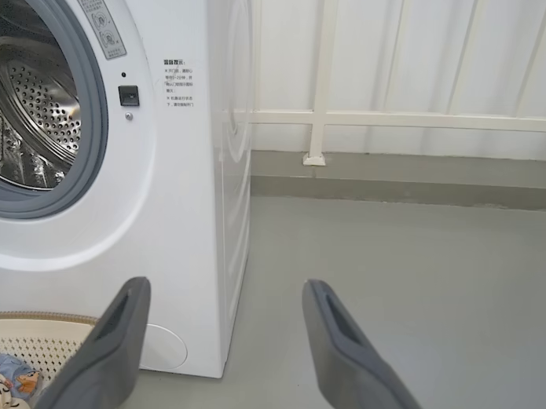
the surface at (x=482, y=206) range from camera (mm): 1223
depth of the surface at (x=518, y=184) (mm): 1209
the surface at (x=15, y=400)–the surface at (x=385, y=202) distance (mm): 1053
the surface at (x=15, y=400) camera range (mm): 485
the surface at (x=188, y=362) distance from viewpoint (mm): 569
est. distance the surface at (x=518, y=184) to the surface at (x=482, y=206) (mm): 108
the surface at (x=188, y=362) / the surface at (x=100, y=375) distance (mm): 551
